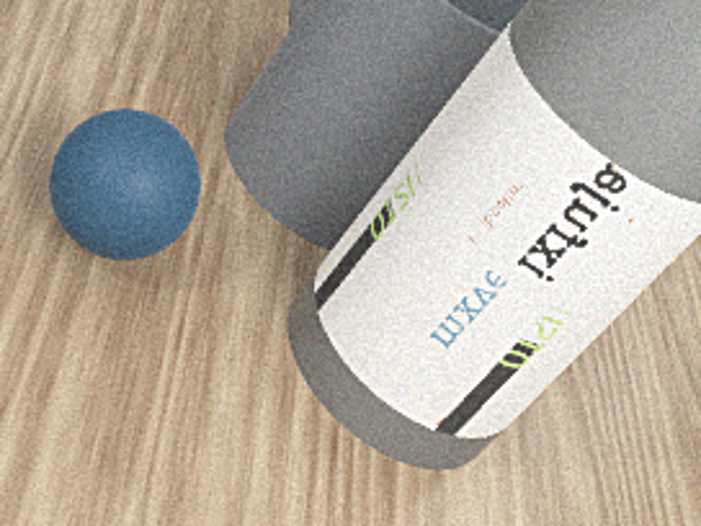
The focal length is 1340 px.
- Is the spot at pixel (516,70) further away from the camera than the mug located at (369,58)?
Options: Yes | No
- No
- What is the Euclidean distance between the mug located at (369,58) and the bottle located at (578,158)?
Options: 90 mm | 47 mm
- 90 mm
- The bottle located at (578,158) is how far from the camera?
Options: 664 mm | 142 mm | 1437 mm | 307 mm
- 307 mm
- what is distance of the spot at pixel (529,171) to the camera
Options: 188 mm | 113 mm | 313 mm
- 313 mm
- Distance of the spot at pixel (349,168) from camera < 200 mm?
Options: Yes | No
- No
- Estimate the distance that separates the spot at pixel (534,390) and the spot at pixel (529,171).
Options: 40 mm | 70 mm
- 70 mm
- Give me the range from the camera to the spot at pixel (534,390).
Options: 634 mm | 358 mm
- 358 mm
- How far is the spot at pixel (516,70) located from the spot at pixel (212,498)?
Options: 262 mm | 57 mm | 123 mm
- 123 mm
